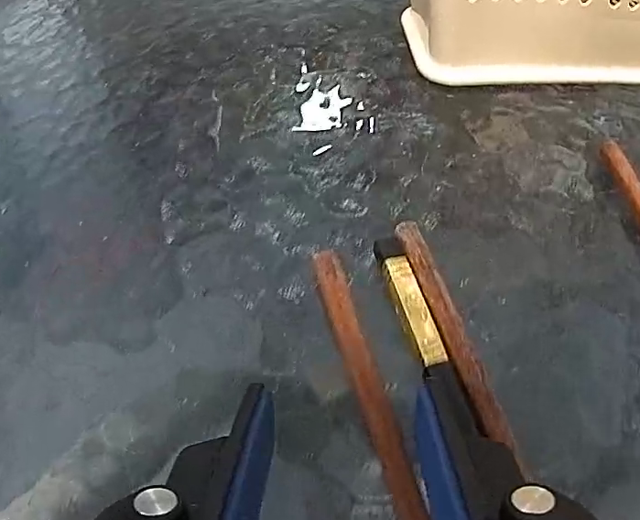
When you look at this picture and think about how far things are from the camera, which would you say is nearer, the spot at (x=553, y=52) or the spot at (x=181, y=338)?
spot at (x=181, y=338)
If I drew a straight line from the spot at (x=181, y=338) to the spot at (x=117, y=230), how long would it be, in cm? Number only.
4.9
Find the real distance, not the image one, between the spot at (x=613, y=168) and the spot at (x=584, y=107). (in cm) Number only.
3.9
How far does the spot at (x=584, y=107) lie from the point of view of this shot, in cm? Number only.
19.6
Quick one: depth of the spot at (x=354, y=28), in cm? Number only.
23.9
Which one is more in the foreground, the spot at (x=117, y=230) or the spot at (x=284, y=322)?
spot at (x=284, y=322)
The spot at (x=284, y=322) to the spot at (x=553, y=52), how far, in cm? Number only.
14.9
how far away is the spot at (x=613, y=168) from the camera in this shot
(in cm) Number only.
17.0
